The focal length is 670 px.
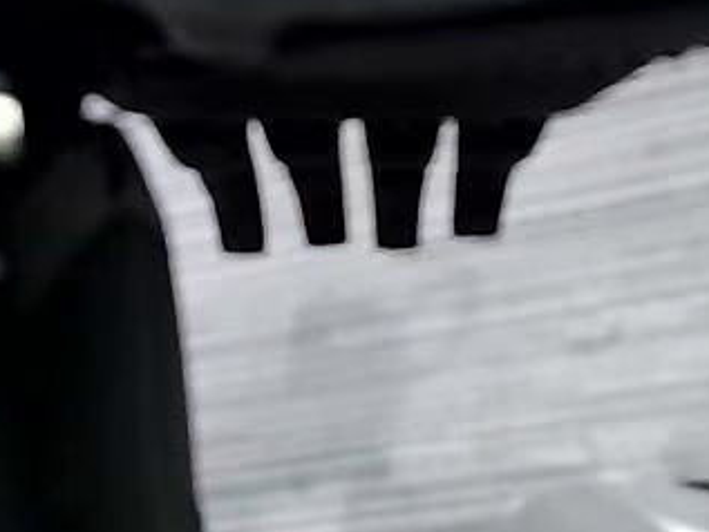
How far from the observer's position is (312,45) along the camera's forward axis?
0.06m

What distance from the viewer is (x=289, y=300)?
706mm

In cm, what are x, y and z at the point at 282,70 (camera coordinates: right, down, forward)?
(-0.7, -1.9, 6.7)

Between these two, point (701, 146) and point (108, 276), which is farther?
point (701, 146)

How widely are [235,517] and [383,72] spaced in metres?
0.66

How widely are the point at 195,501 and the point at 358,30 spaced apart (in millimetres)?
66

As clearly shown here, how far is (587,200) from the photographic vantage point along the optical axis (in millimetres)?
629

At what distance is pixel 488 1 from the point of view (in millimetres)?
55

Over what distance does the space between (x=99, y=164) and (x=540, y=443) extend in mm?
570

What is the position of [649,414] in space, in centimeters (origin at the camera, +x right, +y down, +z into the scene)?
(24.9, 12.6, 55.9)

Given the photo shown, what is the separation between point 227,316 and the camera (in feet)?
2.39

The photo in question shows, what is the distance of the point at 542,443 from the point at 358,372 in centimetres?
18.3

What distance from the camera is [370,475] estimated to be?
62.4 centimetres

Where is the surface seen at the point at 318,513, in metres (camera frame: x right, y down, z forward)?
(-0.033, 0.231, 0.631)

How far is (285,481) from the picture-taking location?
65.1 centimetres

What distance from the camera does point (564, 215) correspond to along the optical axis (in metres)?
0.63

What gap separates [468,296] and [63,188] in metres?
0.59

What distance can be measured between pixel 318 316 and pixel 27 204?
631mm

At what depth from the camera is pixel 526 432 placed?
58.7 centimetres

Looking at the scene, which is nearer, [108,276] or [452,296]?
[108,276]

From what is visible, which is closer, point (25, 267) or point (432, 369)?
point (25, 267)
